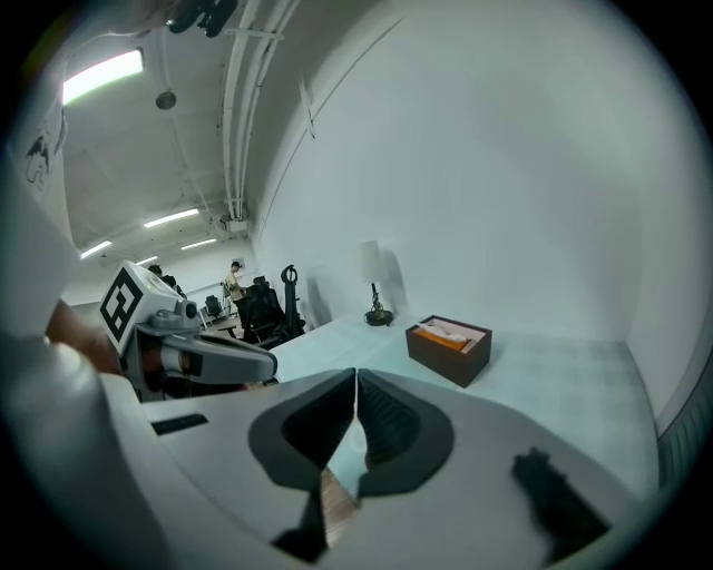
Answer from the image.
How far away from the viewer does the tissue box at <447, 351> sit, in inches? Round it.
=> 14 in.
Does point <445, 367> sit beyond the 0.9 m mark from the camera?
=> No.
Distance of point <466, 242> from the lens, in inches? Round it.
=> 20 in.
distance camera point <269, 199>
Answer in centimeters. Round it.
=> 217 cm.
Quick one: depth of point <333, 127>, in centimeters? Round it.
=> 82 cm.
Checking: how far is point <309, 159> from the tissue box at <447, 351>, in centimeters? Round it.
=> 148 cm.
